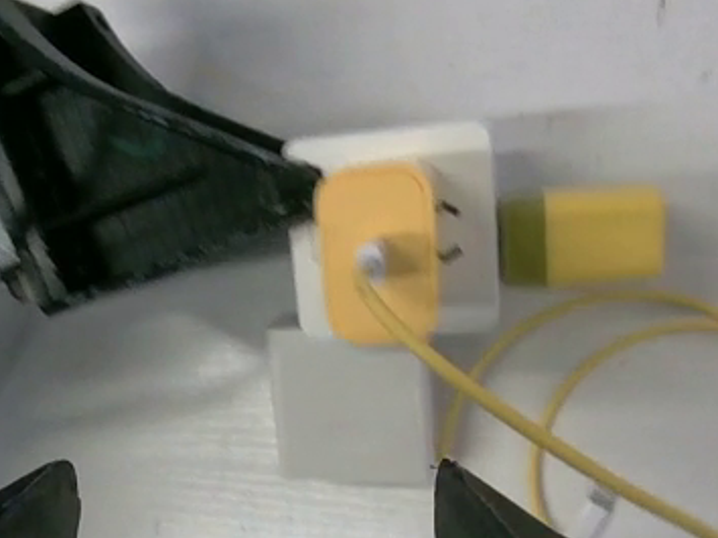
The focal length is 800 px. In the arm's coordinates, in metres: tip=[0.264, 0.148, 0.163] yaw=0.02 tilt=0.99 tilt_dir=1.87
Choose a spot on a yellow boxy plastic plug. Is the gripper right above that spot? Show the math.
Yellow boxy plastic plug: at (562, 236)
Going straight down, the gripper lands at: (415, 458)
Offset right in the image ≈ 0.050 m
Offset up in the image ≈ 0.065 m
Image right, in the arm's axes = (cos(yaw), sin(yaw)) = (cos(0.02), sin(0.02)) = (1.000, 0.020)
Image up, in the arm's axes = (-sin(yaw), cos(yaw)) = (-0.020, 1.000)
Move = offset right · image right + offset up · image up = 0.050 · (1.000, 0.020) + 0.065 · (-0.020, 1.000) = (0.049, 0.066) m
Target = tip + move = (0.264, 0.148) + (0.049, 0.066) = (0.313, 0.214) m
Length of the move = √(0.049² + 0.066²) = 0.082 m
Lined up (within 0.02 m)? 0.082 ≥ 0.02, so no
